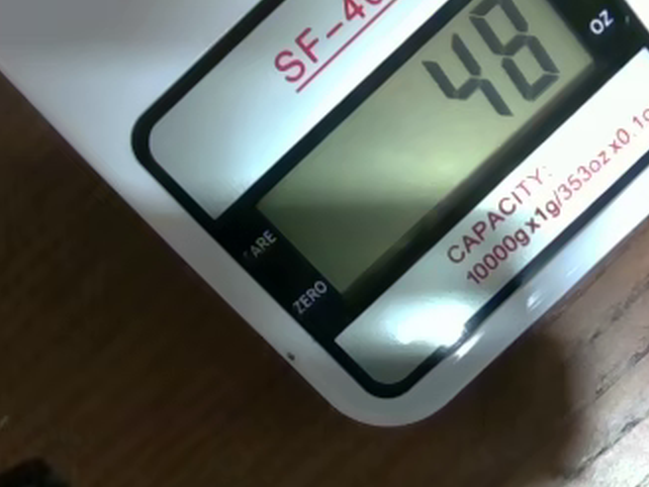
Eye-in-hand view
Q: Work out the camera-relative left/right, up/down and forward/back move that takes the display near [420, 141] to the spot where the scale near [394, 109] is.
A: 0.4 centimeters left, 0.4 centimeters up, 0.1 centimeters back
Q: is the display narrow enough for a gripper opening of 4.7 centimeters?
A: yes
